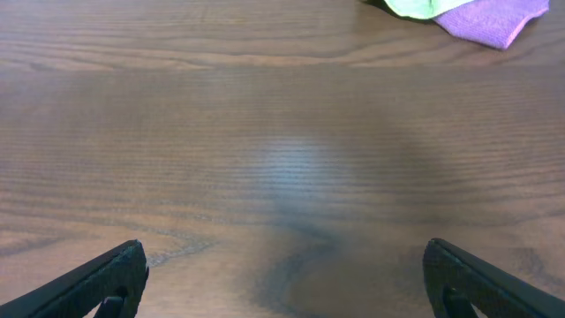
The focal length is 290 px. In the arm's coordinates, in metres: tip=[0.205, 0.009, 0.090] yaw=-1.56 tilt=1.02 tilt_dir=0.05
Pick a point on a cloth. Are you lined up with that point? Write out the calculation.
Cloth: at (487, 21)
Going straight down, the gripper lands at: (288, 303)
Error right in the picture: about 0.202 m
Error up in the picture: about 0.250 m
Picture right, in the arm's axes = (cos(yaw), sin(yaw)) = (cos(-1.56), sin(-1.56)) = (0.011, -1.000)
Picture up, in the arm's axes = (-sin(yaw), cos(yaw)) = (1.000, 0.011)
Move = error right * picture right + error up * picture up = 0.202 * (0.011, -1.000) + 0.250 * (1.000, 0.011) = (0.252, -0.199) m
Goal = tip + move = (0.205, 0.009) + (0.252, -0.199) = (0.457, -0.190) m
Distance to move = sqrt(0.252^2 + (-0.199)^2) = 0.321 m
Lined up (within 0.02 m)? 0.321 >= 0.02, so no
